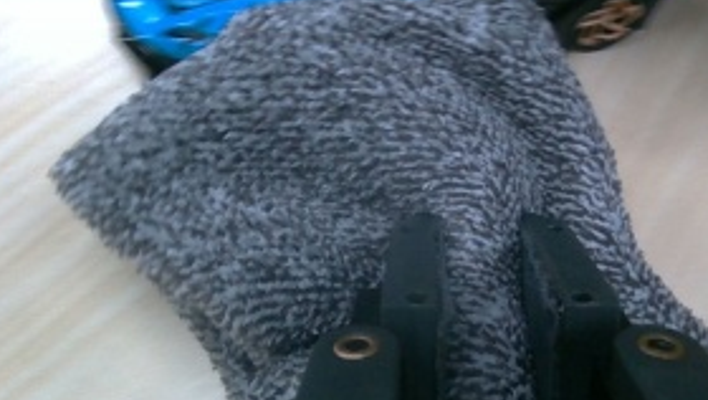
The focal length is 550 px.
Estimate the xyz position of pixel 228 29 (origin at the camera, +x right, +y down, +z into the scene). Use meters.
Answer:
(-0.021, -0.029, 0.097)

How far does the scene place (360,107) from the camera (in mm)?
93

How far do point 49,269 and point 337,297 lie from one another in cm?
7.4

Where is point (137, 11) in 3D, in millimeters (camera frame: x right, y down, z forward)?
(-49, -43, 135)

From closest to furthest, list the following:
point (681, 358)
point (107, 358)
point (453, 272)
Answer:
point (681, 358), point (453, 272), point (107, 358)

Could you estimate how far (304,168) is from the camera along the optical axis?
9.3cm

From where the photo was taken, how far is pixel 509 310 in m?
0.081

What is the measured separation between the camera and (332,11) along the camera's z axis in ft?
0.310

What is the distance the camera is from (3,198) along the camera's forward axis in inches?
5.19

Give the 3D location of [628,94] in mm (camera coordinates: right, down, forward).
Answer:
(74, -29, 141)

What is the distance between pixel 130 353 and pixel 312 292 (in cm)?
5.3

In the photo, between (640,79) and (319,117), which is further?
(640,79)

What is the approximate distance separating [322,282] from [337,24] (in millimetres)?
43

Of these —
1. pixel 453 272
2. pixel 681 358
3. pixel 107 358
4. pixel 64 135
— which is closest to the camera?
pixel 681 358

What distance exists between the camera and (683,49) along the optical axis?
5.85 inches

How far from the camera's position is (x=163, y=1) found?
134 mm

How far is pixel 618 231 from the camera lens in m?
0.093

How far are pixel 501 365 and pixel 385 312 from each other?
20mm

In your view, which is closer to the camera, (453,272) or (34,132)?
(453,272)

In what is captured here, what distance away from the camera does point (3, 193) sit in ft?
0.434

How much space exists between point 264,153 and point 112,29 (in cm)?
8.6

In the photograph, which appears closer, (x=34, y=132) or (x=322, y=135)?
(x=322, y=135)

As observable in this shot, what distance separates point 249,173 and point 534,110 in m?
0.052
